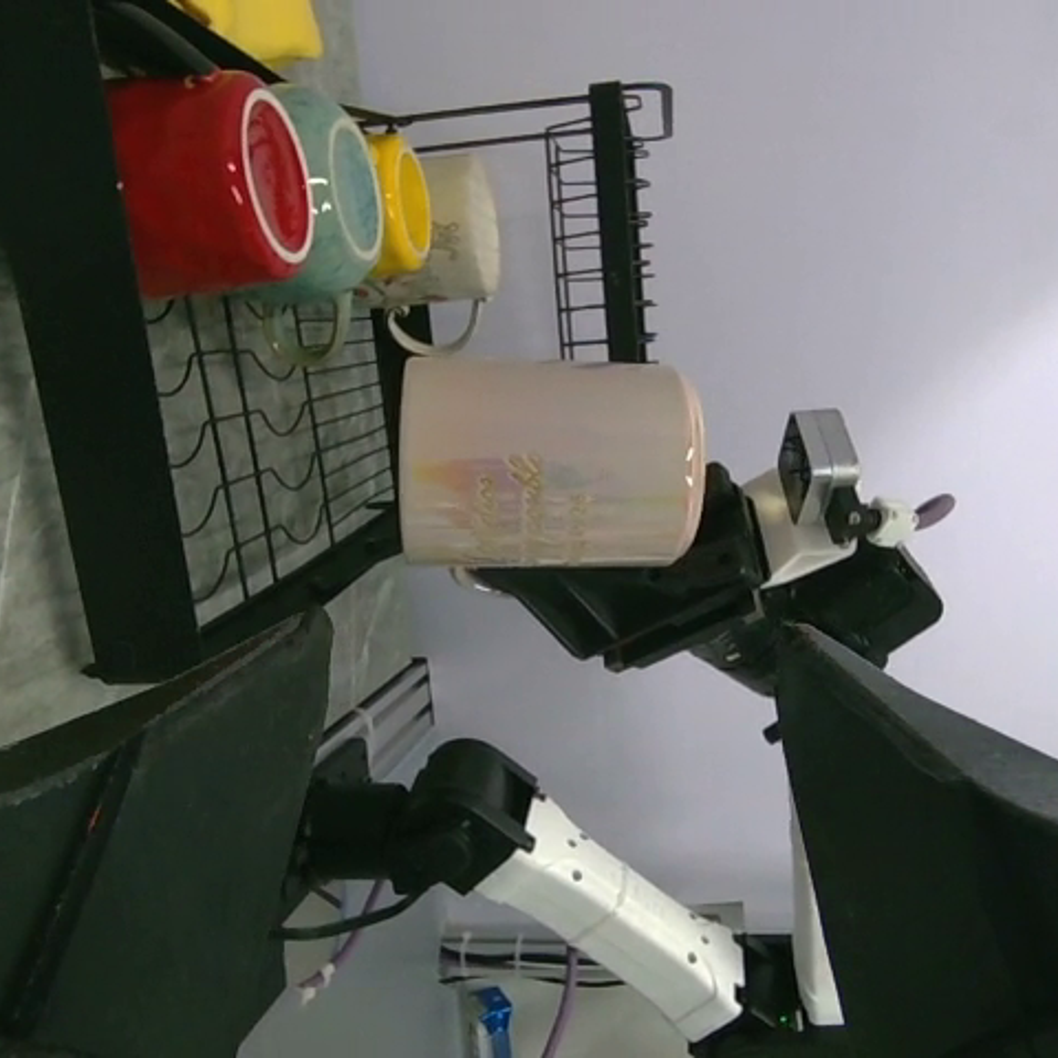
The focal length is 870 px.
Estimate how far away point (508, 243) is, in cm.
81.2
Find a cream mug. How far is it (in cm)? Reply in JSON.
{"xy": [463, 258], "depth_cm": 60.4}
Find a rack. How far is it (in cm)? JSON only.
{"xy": [223, 472], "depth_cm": 47.1}
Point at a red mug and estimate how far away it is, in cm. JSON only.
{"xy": [214, 175], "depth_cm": 32.3}
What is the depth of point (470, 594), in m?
0.855
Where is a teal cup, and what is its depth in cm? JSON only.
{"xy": [347, 199], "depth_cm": 43.8}
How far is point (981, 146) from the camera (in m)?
0.764
